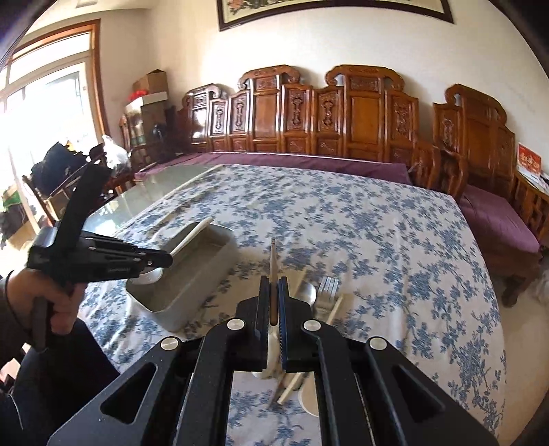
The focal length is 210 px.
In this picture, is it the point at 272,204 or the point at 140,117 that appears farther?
the point at 140,117

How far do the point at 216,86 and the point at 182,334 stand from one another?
6.172 feet

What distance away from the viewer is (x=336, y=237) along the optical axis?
42.4 centimetres

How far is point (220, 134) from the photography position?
5.352ft

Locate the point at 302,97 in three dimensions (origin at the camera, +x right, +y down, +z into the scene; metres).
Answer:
(0.197, -0.917, 1.228)

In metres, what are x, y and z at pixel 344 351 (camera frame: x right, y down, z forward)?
(0.025, 0.043, 0.064)

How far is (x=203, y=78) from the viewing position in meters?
1.497

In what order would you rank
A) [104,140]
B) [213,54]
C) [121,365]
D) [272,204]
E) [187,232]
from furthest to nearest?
[104,140]
[213,54]
[272,204]
[187,232]
[121,365]

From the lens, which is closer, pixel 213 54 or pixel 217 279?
pixel 217 279

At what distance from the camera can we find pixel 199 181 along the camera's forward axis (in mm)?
775

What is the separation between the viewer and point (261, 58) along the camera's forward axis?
1212 millimetres

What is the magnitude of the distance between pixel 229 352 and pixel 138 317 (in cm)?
32.7

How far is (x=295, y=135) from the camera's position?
1.350 meters

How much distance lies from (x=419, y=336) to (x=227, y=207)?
52.5cm

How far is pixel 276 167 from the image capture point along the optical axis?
0.805 meters

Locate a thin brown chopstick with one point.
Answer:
[273, 261]

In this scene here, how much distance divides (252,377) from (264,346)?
0.655ft

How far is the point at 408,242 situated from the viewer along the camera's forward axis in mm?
388
